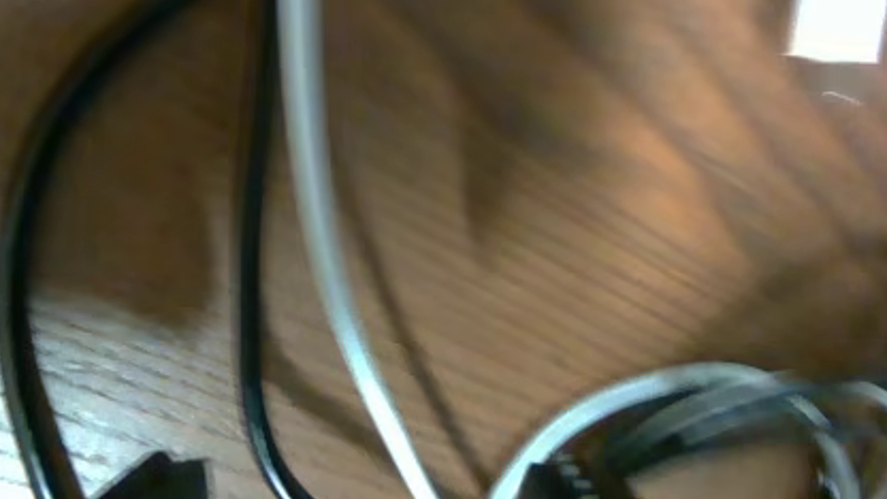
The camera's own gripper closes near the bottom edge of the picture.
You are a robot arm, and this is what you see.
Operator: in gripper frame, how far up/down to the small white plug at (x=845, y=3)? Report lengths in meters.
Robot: up: 0.055 meters
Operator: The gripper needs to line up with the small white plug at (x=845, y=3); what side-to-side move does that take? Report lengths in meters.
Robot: right: 0.100 meters
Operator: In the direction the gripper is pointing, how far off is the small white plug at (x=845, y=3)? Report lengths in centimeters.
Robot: 8.0 centimeters
